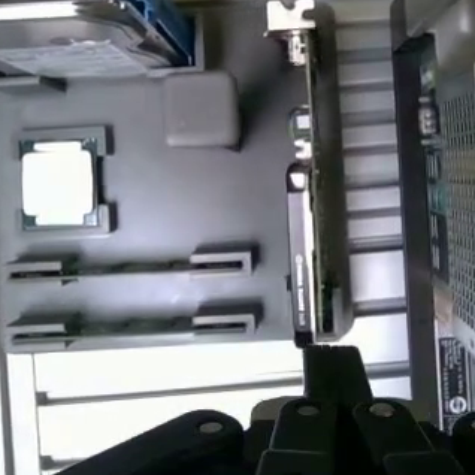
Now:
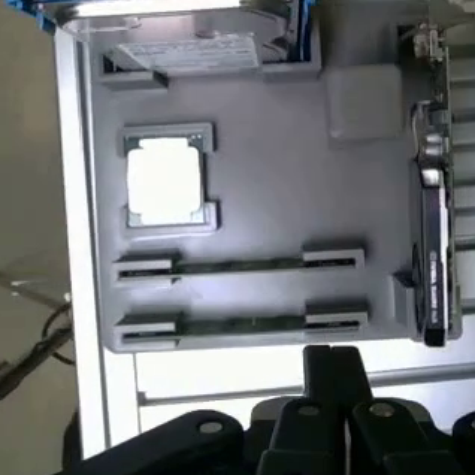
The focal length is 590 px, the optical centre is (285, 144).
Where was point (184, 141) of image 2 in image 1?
[78, 144]
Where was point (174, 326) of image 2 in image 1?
[63, 327]
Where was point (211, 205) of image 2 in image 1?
[104, 208]
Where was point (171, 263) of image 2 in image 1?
[61, 265]
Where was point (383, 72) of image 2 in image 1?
[213, 78]
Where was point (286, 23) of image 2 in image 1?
[136, 30]
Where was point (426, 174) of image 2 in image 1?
[293, 177]
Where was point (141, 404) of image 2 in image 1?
[40, 403]
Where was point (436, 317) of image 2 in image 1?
[304, 319]
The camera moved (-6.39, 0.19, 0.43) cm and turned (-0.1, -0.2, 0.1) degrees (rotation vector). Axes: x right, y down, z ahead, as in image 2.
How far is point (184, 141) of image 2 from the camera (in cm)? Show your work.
Same point in image 1: (78, 144)
Lens distortion: small
Corrected for the turn = (78, 144) rotated by (0.1, 0.2, -0.1) degrees = (80, 143)
Disparity in x = 80 - 184 = -104 px
Pixels from centre = 80 - 285 = -205 px
Depth = (focal length × move right - pixels from centre × move ahead) / disparity = (590 × (-6.39) - (-205) × 0.43) / (-104) = (-3770.1 - (-88.15)) / (-104) = -3681.95 / (-104) = 35.4 cm
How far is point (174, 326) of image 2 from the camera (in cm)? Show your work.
Same point in image 1: (63, 327)
Lens distortion: small
Corrected for the turn = (63, 327) rotated by (0.1, 0.2, -0.1) degrees = (66, 326)
Disparity in x = 66 - 174 = -108 px
Pixels from centre = 66 - 285 = -219 px
Depth = (focal length × move right - pixels from centre × move ahead) / disparity = (590 × (-6.39) - (-219) × 0.43) / (-108) = (-3770.1 - (-94.17)) / (-108) = -3675.93 / (-108) = 34.0 cm
